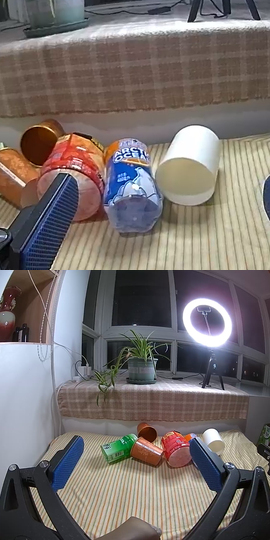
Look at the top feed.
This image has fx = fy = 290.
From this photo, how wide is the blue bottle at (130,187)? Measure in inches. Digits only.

2

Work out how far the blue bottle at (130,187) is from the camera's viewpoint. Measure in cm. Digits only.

29

